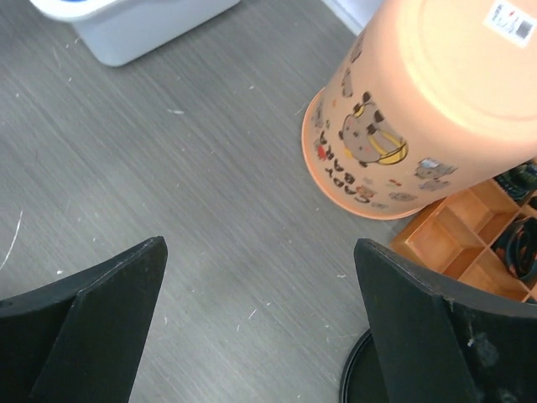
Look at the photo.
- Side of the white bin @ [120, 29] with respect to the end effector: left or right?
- left
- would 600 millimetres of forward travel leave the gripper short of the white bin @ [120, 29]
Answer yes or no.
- no
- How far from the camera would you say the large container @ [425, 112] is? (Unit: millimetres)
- 272 millimetres
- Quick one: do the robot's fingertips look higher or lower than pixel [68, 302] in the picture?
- higher
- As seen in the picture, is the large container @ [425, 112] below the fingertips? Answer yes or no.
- no
